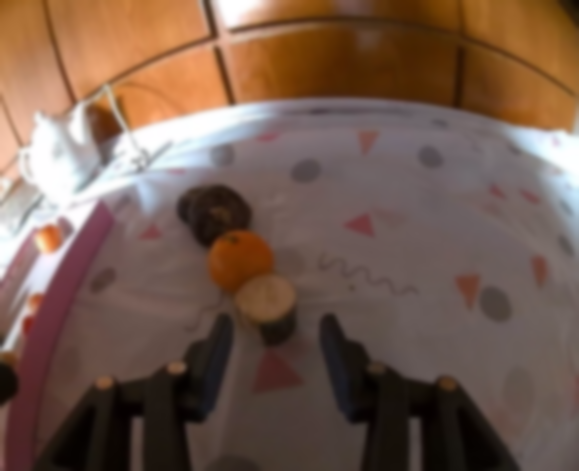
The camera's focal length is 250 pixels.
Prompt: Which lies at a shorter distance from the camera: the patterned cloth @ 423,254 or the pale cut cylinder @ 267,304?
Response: the pale cut cylinder

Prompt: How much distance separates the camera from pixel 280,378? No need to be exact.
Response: approximately 11 centimeters

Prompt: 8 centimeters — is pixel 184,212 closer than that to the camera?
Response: no

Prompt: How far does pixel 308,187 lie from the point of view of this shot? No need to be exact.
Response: approximately 23 centimeters

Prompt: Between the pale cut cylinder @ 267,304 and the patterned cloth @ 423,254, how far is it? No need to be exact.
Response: approximately 12 centimeters

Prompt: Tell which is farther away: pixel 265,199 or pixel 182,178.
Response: pixel 182,178

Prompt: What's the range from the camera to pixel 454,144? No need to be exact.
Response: approximately 23 centimeters

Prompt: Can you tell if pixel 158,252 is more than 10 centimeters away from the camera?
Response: yes

